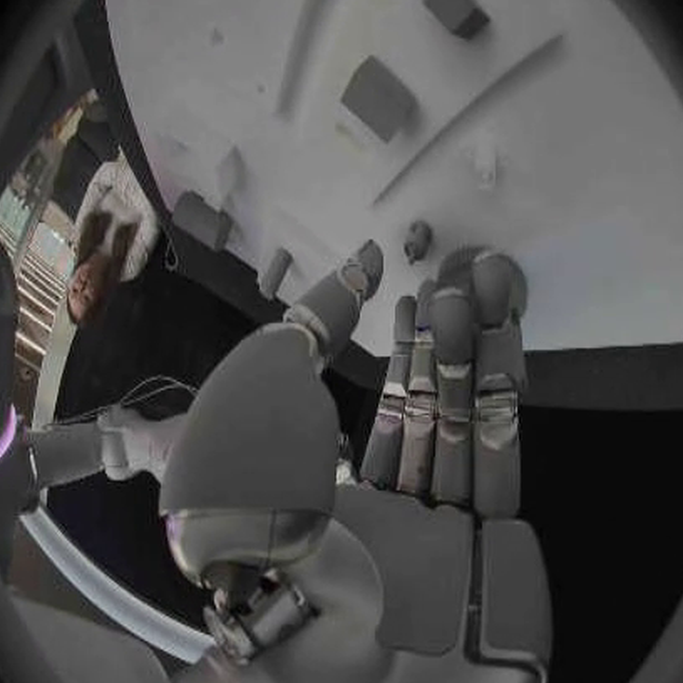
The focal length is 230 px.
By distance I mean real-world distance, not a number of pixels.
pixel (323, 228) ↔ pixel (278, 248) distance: 5 centimeters
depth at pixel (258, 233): 21 centimeters
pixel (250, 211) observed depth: 19 centimeters
